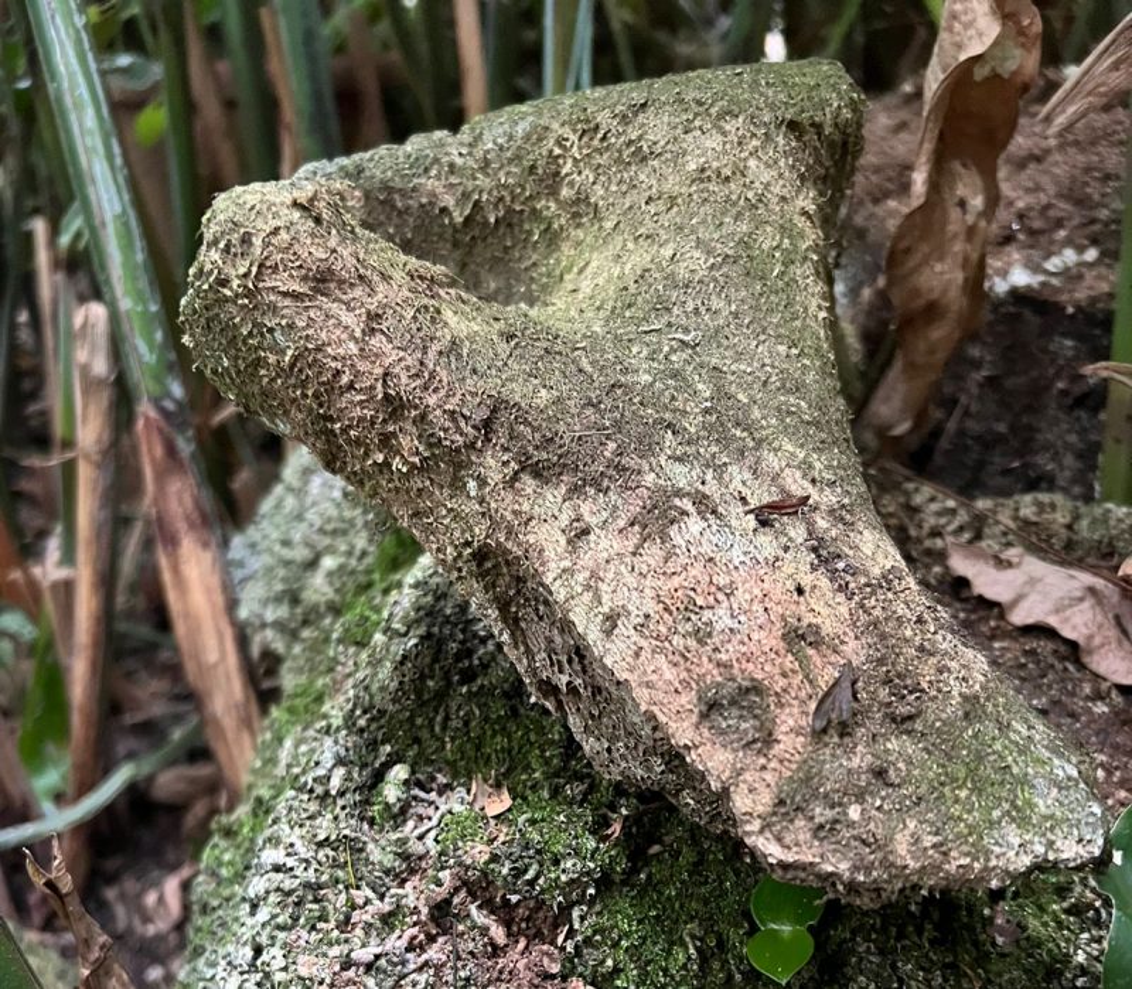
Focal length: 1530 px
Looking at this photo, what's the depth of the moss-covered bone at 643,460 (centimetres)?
44.0 cm.
